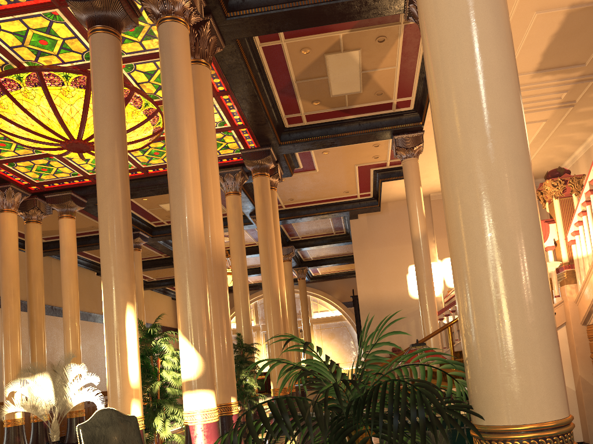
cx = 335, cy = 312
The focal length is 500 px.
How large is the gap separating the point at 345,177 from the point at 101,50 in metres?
8.24

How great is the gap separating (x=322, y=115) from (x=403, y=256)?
22.7 ft

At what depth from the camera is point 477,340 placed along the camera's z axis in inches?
72.2

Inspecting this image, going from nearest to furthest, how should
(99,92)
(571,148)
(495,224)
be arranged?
(495,224)
(99,92)
(571,148)

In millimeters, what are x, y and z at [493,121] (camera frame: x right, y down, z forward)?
(568, -698, 1847)

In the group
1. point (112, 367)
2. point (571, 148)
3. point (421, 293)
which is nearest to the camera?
point (112, 367)

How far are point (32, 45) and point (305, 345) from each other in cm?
781

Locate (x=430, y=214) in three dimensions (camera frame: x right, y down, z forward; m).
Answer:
(3.00, -3.12, 16.21)

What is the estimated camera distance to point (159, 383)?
614cm

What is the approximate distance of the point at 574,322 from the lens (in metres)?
5.86

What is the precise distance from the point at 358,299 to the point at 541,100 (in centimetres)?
768

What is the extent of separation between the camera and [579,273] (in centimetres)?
584

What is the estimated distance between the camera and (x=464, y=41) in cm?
189

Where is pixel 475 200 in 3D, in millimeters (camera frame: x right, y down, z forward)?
(504, -408, 1844)

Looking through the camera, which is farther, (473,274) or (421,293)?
(421,293)

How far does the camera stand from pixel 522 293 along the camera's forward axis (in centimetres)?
178

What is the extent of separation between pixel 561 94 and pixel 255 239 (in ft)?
36.8

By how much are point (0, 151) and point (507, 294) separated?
11.3 meters

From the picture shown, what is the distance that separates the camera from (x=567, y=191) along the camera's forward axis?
19.9 feet

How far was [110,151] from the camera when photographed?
5.64 metres

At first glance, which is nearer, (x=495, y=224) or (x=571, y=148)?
(x=495, y=224)

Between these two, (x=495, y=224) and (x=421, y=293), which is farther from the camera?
(x=421, y=293)

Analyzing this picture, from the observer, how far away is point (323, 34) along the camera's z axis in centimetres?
760
